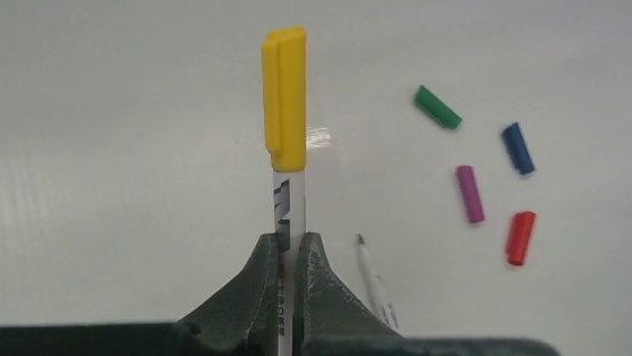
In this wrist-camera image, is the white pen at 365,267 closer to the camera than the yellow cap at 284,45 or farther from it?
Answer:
Farther
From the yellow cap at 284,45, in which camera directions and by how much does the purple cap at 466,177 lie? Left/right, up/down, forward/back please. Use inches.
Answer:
Right 4.6 in; down 1.5 in; forward 8.0 in
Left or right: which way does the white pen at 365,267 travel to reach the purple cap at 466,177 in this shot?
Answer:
Right
